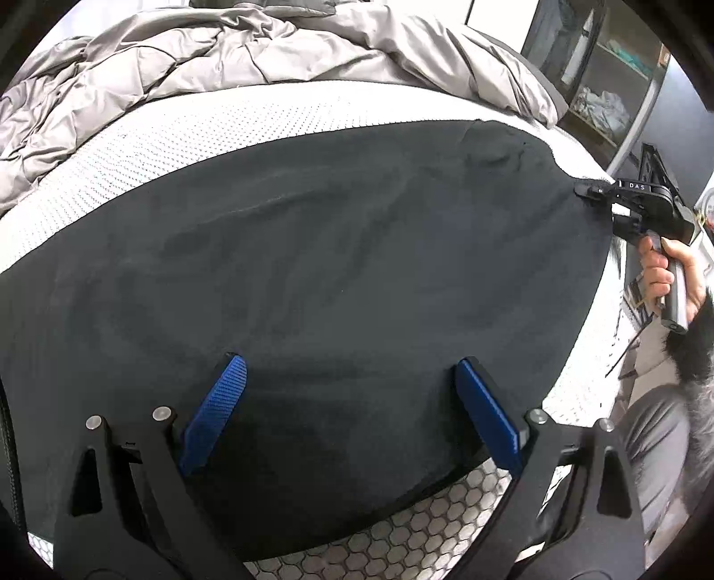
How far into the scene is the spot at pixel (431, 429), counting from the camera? 12.0 centimetres
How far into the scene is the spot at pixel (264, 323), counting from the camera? 14.4 centimetres
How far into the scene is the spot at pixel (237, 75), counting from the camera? 37.9 centimetres
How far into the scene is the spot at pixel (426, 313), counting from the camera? 16.3 centimetres
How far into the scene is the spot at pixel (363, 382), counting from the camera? 13.2 centimetres
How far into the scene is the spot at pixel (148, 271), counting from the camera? 14.8 centimetres
